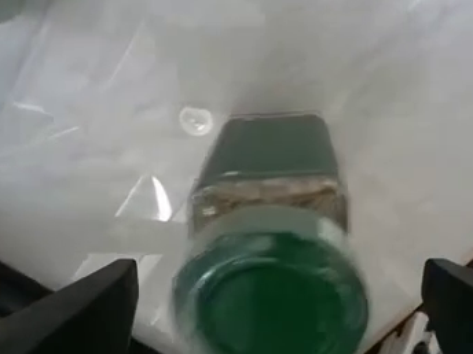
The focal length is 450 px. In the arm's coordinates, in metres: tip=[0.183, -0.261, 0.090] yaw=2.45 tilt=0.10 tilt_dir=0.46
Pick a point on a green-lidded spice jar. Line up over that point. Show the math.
Green-lidded spice jar: at (271, 297)
Where the gripper would land: (282, 277)
Gap right in the image: about -0.003 m
Gap up in the image: about 0.004 m
Image right, in the arm's axes = (cos(yaw), sin(yaw)) = (cos(2.45), sin(2.45)) = (-0.770, 0.638)
Image up, in the arm's axes = (-sin(yaw), cos(yaw)) = (-0.638, -0.770)
Move = gap right * image right + gap up * image up = -0.003 * (-0.770, 0.638) + 0.004 * (-0.638, -0.770) = (0.000, -0.005) m
Goal = tip + move = (0.183, -0.261) + (0.000, -0.005) = (0.183, -0.266) m
Length of the move = sqrt(0.000^2 + (-0.005)^2) = 0.005 m
Lined up already (within 0.02 m)? 0.005 < 0.02, so yes
